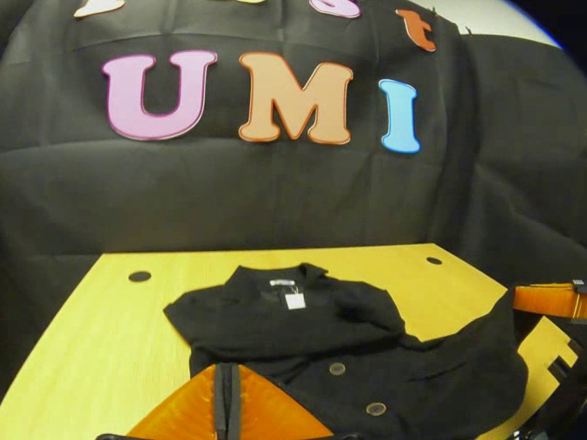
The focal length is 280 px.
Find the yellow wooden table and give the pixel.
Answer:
(91, 365)

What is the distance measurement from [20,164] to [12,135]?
114 millimetres

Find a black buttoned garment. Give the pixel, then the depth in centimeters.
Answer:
(334, 339), 32.3 centimeters

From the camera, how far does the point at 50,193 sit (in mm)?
514

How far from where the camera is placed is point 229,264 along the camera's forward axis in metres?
0.625

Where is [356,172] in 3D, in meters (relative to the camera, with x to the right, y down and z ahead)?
(0.192, -0.162, 0.799)

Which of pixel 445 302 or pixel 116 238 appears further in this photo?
pixel 116 238

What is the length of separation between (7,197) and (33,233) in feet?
0.505

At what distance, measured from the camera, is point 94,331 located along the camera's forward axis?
0.304 m

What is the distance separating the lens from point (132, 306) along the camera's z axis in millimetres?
391

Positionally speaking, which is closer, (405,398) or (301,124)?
(405,398)

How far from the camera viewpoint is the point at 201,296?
1.408 ft

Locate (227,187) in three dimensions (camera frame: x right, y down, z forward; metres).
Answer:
(-0.170, -0.100, 0.697)

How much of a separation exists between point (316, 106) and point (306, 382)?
714 millimetres

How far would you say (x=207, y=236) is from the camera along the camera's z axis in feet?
2.316

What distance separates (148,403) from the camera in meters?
0.209

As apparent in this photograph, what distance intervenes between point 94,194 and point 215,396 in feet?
2.278

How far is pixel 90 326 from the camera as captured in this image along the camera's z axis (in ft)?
1.023

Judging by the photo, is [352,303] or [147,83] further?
[147,83]
